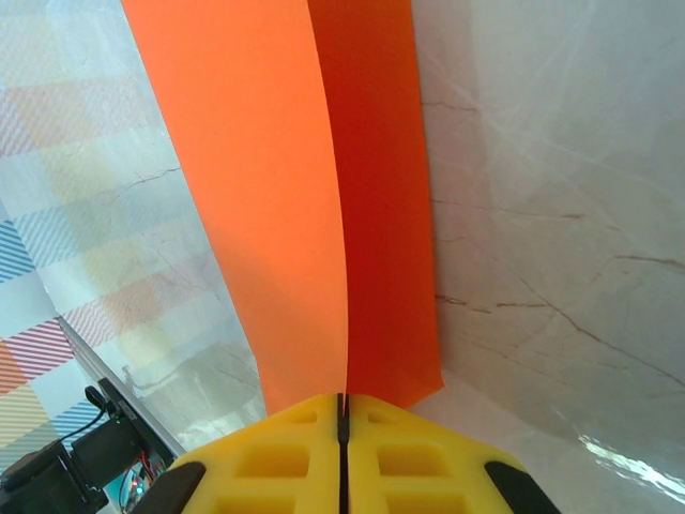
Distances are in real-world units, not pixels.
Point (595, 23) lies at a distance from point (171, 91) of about 11cm.
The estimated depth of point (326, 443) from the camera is 7cm.
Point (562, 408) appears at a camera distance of 8cm.
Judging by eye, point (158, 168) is 17cm from the camera.
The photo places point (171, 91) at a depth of 12cm.
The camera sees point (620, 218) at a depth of 6cm.
